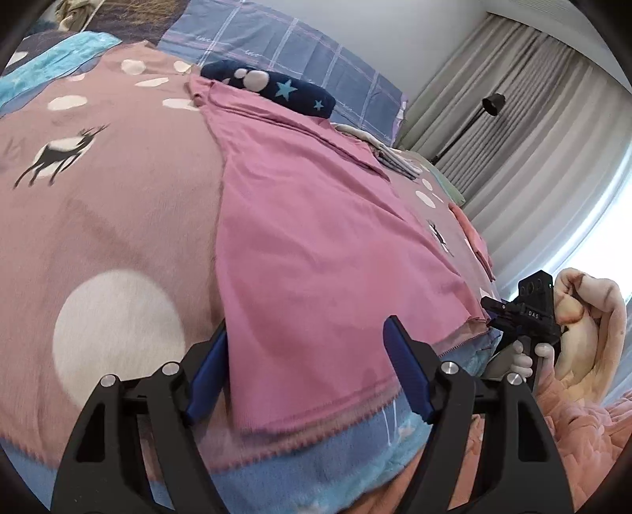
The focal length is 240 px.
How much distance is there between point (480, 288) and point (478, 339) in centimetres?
19.3

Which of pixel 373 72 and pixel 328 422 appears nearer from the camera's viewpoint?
pixel 328 422

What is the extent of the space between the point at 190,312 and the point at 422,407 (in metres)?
0.107

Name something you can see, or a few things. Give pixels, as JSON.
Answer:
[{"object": "bed", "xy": [98, 237]}]

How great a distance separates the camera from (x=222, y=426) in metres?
0.077

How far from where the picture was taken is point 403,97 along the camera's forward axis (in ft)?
4.402

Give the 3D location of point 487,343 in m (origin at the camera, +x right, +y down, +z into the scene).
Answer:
(0.288, 0.143, 0.308)

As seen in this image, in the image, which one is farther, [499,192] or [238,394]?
[499,192]

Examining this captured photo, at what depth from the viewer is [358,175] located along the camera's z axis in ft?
1.250

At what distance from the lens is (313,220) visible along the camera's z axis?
0.655 feet

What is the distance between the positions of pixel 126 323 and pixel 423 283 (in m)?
0.244

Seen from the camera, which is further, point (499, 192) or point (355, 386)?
point (499, 192)

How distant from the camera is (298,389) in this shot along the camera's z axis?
0.329 feet

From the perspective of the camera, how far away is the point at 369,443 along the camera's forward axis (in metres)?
0.104

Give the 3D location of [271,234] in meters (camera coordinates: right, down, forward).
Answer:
(-0.027, -0.015, 0.157)

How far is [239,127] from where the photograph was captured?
0.257m

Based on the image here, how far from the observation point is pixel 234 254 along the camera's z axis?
133 mm

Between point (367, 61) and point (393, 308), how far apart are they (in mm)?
1646
